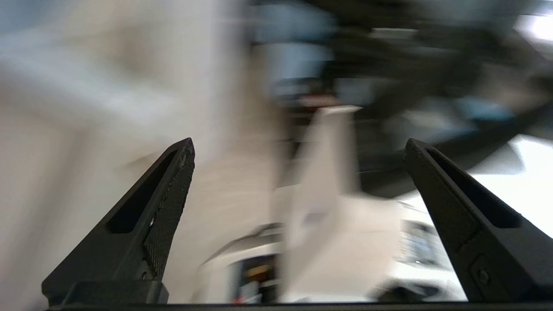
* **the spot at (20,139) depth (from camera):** 15 in.
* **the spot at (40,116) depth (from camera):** 16 in.
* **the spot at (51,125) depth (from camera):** 16 in.
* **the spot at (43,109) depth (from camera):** 16 in.
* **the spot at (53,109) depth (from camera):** 17 in.
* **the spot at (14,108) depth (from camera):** 16 in.
